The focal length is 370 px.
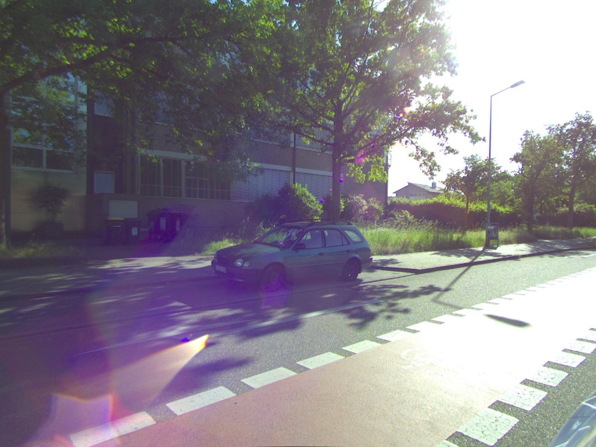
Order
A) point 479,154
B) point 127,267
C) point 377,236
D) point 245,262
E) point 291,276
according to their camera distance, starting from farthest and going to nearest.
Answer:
point 479,154
point 377,236
point 127,267
point 291,276
point 245,262

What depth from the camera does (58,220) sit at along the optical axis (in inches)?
644

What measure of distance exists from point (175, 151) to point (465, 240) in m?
16.0

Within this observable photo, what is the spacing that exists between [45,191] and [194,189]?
10687 millimetres

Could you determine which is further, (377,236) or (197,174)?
(197,174)

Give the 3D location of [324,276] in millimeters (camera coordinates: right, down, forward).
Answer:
(692, 1319, 9663)

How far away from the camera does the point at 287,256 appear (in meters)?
7.93

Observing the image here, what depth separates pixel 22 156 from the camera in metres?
17.4

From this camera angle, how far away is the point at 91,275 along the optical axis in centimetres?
813

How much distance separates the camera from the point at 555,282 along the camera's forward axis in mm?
9098

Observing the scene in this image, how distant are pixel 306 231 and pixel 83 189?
43.4ft

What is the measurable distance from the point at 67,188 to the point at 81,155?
145cm

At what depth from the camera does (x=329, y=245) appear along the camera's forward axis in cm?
887

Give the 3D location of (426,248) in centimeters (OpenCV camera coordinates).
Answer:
(586, 108, 1684)

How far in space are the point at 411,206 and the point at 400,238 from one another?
1441cm

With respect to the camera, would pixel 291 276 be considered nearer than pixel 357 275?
Yes

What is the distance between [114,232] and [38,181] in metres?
4.82

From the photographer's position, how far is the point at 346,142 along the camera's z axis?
15.2 meters

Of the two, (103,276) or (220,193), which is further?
(220,193)

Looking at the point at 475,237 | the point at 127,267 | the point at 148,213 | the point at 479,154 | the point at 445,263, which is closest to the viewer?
the point at 127,267

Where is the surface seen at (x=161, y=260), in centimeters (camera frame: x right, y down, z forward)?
(-387, 101, 1051)

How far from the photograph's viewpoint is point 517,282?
912 centimetres

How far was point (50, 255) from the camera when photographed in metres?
9.02
